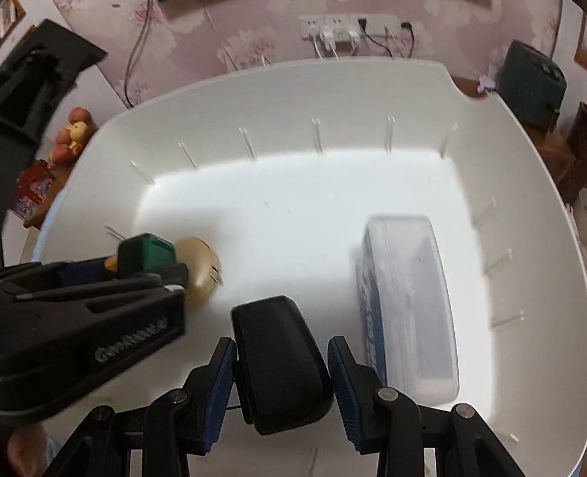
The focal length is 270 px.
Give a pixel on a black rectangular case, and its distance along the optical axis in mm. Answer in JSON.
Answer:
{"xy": [279, 359], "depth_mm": 94}

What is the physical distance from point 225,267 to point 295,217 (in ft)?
0.203

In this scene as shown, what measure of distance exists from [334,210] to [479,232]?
11.1cm

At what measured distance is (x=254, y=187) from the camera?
0.217 m

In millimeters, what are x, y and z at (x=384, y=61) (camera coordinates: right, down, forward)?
(61, -121, 143)

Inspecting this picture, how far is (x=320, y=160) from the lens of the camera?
0.218 meters

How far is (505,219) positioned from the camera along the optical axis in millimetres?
128

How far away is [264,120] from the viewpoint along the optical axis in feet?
0.645

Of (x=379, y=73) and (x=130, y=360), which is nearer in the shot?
(x=130, y=360)

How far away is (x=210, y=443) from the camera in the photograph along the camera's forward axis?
0.180 feet

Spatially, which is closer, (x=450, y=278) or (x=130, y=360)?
(x=130, y=360)

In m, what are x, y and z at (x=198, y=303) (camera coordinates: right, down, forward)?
(-0.066, 0.044, 0.172)

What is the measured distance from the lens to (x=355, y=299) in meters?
0.162

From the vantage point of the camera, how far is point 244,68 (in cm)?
83.6

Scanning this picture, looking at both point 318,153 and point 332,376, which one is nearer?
point 332,376

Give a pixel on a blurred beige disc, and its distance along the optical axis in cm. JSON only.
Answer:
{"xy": [201, 272], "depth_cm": 17.1}

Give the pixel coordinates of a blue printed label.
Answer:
(376, 334)

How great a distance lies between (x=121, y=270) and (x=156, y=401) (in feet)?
0.317

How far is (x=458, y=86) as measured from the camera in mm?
740

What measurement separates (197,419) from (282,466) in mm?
106
